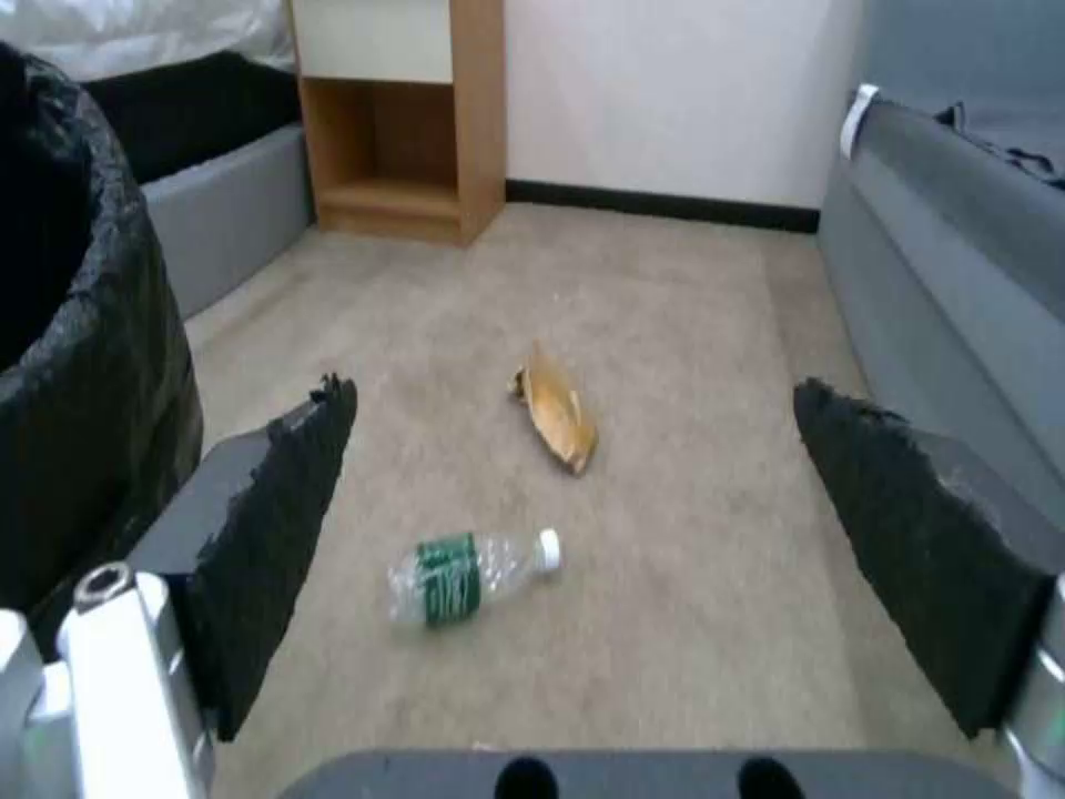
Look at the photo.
A ruler laid along the scrap at x=558, y=411 would read about 6.3 in.
The z-distance from the camera to the bottle at x=467, y=565 is 20.6 in.
Width-wise, the scrap at x=558, y=411 comes in at 2.8 in.
Looking through the camera, the scrap at x=558, y=411 is about 29.2 in away.
